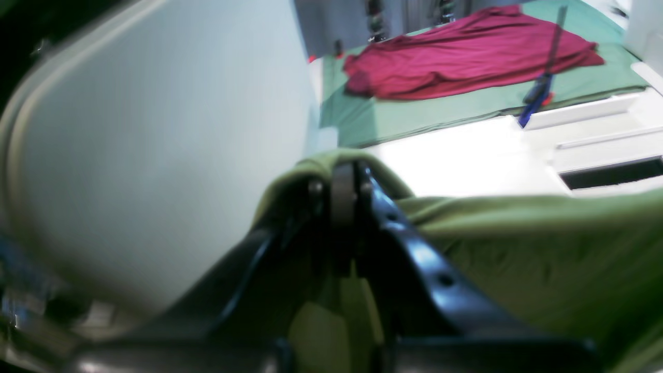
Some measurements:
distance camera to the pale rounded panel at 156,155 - 22 cm.
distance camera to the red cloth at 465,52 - 93 cm.
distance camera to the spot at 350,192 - 10 cm.
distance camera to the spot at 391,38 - 118 cm.
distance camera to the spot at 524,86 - 75 cm.
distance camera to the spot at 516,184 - 56 cm.
